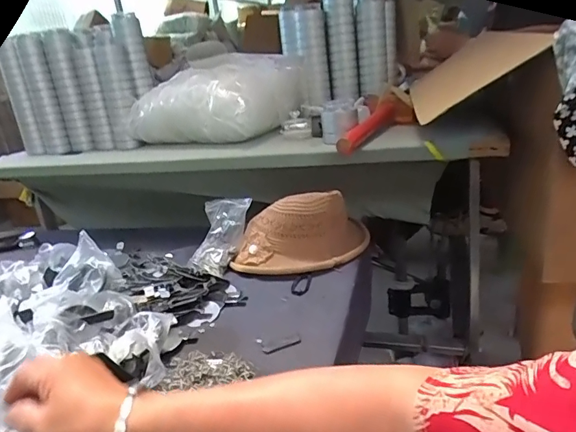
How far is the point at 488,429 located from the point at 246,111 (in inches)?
27.15

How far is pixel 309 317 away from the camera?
61.9 centimetres

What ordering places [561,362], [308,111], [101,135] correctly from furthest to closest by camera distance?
[101,135] > [308,111] > [561,362]

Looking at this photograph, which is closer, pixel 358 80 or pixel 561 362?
pixel 561 362

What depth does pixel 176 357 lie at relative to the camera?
0.569 m

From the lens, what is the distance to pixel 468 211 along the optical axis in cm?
137.1

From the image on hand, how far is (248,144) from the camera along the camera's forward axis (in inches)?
34.02

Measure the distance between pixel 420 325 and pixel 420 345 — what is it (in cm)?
17.6

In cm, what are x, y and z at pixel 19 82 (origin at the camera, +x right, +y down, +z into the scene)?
(-62.3, -31.1, 101.7)

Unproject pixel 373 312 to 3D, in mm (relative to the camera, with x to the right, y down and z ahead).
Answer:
(235, 265, 1198)

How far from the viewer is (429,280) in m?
1.194

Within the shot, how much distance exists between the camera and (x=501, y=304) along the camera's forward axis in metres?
1.470

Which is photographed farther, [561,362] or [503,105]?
[503,105]

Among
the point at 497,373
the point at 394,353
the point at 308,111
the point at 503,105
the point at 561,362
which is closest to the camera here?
the point at 561,362

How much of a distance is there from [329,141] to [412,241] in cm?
89.5

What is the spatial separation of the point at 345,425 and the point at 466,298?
0.920 meters

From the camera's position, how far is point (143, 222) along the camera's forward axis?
1196 mm

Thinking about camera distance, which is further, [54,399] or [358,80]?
[358,80]

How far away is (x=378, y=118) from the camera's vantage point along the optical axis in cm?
90.6

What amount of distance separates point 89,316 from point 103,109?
59.8 cm

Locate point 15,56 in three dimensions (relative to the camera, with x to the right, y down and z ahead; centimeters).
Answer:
(-61.8, -36.3, 99.4)

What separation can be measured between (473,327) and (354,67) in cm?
69.1

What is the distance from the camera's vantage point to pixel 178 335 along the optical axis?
623 mm
